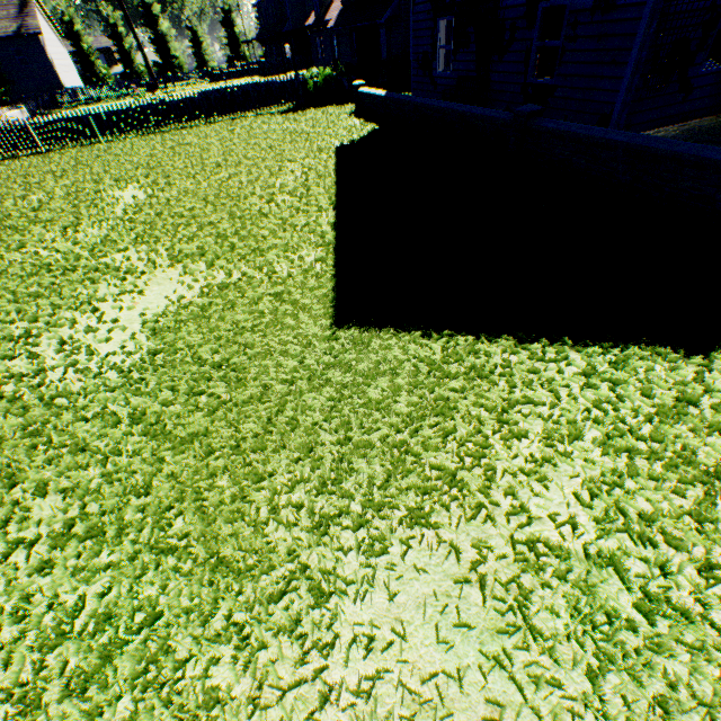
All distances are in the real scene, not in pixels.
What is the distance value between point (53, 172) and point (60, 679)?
15.7 metres

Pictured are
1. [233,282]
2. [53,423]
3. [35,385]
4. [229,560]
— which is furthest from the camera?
[233,282]

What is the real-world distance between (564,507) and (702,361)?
2072 millimetres

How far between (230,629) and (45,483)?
2.17 meters

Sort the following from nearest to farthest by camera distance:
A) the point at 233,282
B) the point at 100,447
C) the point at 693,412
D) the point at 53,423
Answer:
the point at 693,412, the point at 100,447, the point at 53,423, the point at 233,282

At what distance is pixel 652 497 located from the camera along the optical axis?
7.84 feet

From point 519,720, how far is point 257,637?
1.43 metres

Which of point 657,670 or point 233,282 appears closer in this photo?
point 657,670

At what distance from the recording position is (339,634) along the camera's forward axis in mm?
2018

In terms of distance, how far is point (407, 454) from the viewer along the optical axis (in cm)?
286

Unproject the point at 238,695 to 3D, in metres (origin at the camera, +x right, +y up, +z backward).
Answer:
(-0.65, -1.79, -1.93)

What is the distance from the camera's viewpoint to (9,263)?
6734 mm

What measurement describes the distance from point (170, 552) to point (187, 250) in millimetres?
5253

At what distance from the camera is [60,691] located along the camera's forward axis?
1.96 meters

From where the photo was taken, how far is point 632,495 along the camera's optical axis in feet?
7.93

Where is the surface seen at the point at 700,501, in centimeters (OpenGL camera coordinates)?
(223, -93, -237)

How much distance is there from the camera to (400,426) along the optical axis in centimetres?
301

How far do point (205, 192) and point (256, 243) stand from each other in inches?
156

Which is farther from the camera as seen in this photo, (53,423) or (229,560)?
(53,423)

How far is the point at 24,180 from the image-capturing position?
1175 centimetres

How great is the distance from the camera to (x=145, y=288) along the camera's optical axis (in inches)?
214

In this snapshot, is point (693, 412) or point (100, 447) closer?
point (693, 412)

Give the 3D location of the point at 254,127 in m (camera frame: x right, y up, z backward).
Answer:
(-4.42, 9.65, -14.96)
